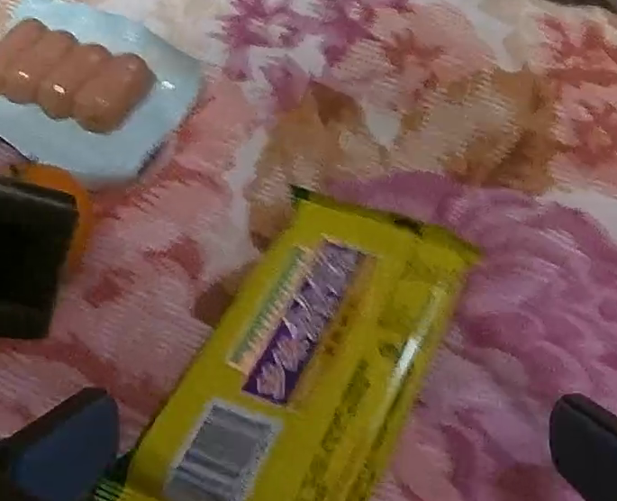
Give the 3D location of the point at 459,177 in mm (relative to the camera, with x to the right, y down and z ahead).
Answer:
(50, -24, 218)

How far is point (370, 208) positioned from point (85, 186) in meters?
0.088

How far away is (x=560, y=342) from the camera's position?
0.177 metres

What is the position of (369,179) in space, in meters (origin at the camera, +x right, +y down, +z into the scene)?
(0.019, -0.022, 0.213)

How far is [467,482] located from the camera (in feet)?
0.489

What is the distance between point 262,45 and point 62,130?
0.240ft

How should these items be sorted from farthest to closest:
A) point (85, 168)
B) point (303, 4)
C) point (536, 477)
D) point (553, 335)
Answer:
point (303, 4) > point (85, 168) > point (553, 335) > point (536, 477)

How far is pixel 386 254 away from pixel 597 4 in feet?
0.426

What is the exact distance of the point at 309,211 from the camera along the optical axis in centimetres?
19.0

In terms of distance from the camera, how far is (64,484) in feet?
0.336

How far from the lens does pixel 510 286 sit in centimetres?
19.1

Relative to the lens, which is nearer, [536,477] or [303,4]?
[536,477]

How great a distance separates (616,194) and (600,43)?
0.177 ft

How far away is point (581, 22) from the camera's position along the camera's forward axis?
216mm

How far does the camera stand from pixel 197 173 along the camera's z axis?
210 mm

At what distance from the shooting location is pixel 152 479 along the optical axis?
0.451 feet

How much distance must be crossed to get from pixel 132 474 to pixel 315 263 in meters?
0.071

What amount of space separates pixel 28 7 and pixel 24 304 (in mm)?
184

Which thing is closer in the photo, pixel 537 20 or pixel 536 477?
pixel 536 477

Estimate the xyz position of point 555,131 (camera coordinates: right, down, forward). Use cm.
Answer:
(8.2, -4.0, 21.1)

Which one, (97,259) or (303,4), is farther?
(303,4)

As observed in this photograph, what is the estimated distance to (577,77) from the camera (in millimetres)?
211

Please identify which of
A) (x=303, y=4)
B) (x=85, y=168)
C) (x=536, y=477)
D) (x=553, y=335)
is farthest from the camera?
(x=303, y=4)
